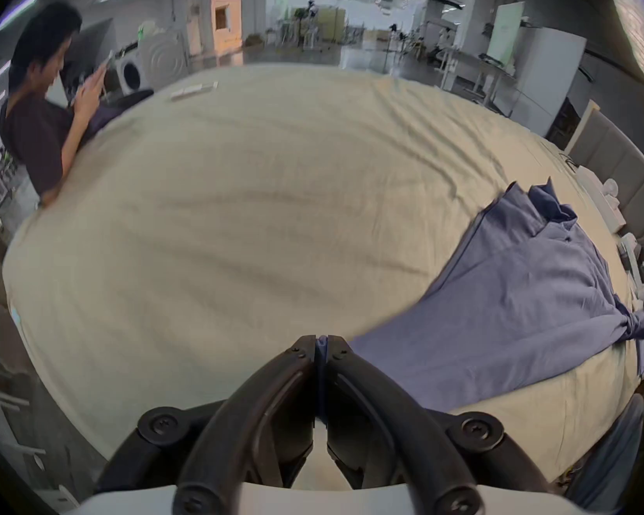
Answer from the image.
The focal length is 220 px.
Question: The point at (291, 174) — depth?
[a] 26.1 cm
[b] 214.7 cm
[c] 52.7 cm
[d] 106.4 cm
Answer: [a] 26.1 cm

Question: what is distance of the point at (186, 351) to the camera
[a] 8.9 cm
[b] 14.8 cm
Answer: [b] 14.8 cm

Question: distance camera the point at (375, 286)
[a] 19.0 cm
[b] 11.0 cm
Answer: [a] 19.0 cm

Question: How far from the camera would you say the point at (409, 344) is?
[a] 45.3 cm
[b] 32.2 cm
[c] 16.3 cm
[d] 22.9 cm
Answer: [c] 16.3 cm

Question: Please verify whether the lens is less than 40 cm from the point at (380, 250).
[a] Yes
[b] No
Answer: [a] Yes

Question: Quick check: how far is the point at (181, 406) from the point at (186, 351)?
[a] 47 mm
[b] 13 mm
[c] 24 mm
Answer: [a] 47 mm

